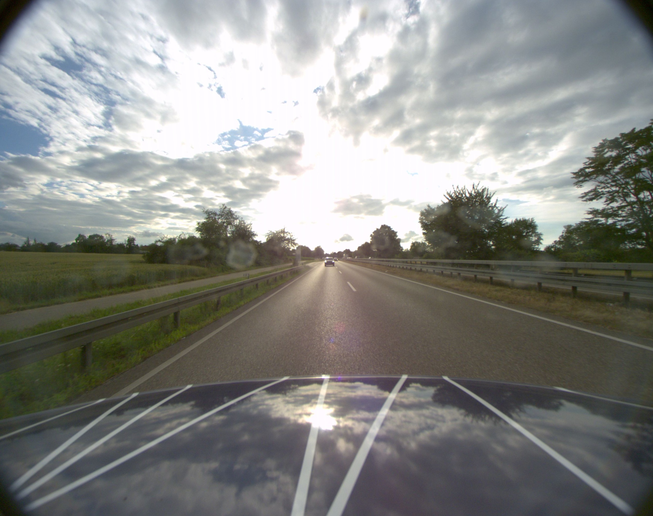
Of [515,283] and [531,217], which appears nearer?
[515,283]

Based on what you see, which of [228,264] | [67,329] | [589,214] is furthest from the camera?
[228,264]

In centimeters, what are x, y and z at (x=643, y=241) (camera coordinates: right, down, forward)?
(2090, -126, 1520)

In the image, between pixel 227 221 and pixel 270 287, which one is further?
pixel 227 221

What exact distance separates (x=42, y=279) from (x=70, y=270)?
416 centimetres

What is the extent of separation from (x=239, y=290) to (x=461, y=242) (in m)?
31.8

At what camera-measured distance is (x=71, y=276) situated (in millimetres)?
11858

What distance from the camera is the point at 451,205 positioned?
32.4m

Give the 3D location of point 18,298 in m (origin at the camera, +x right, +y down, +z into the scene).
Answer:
(-12.23, 1.52, 9.08)

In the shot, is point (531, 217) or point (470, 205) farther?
point (531, 217)

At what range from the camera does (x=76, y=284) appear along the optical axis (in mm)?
11099

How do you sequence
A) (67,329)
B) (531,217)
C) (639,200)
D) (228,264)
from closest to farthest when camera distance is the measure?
(67,329)
(639,200)
(228,264)
(531,217)

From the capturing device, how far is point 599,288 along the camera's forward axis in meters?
6.87

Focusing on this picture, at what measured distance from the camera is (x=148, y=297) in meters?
11.5

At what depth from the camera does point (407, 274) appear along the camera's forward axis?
60.4ft

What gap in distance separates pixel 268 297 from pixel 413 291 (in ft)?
21.1

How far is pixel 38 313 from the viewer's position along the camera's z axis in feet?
28.0

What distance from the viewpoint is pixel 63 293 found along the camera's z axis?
10.5m

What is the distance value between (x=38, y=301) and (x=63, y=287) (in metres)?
1.07

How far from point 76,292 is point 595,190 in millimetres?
33947

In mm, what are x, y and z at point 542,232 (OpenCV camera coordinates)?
(66777, -8681, 71285)

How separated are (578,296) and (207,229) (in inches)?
1176

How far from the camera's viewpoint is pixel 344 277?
61.1 ft
